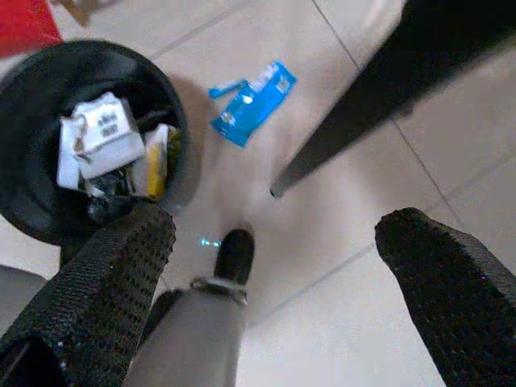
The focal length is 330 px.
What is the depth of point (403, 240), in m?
0.091
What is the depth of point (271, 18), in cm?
64.8
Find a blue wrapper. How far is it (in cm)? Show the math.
Location: (251, 101)
Edge pixels: (216, 130), (277, 60)
Size in pixels = √((277 − 216)² + (130 − 60)²) = 93 px
Real size ≈ 18.1 cm
Distance from the camera = focal length × real size / size in pixels = 330 × 18.1 / 93 = 64.2 cm
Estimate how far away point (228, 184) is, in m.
0.643
